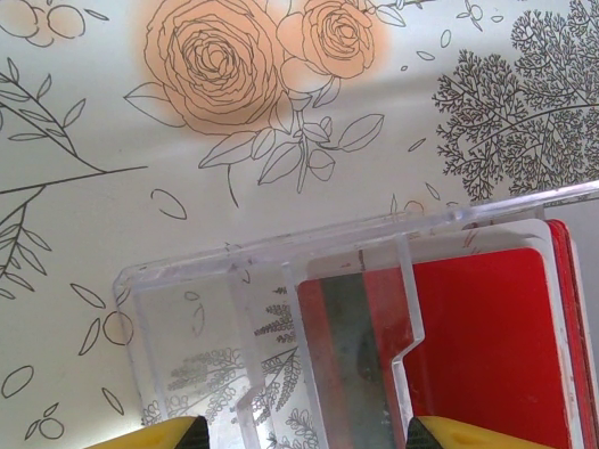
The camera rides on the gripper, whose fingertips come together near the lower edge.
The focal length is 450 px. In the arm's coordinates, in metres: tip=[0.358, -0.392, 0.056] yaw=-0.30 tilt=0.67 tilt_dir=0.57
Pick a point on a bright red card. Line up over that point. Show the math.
Bright red card: at (481, 342)
Spot straight below the gripper: (252, 400)
Offset right in the picture ≈ 0.032 m
Offset up in the picture ≈ 0.019 m
Picture right, in the arm's axes = (cos(yaw), sin(yaw)) = (cos(-0.30), sin(-0.30)) = (0.955, -0.296)
Picture up, in the arm's axes = (-sin(yaw), cos(yaw)) = (0.296, 0.955)
Move = offset right × picture right + offset up × picture up = 0.032 × (0.955, -0.296) + 0.019 × (0.296, 0.955) = (0.036, 0.009) m
New position = tip + move = (0.358, -0.392) + (0.036, 0.009) = (0.394, -0.383) m
Distance to move = √(0.036² + 0.009²) = 0.037 m
Lined up before the move (within 0.02 m)? 0.037 ≥ 0.02, so no
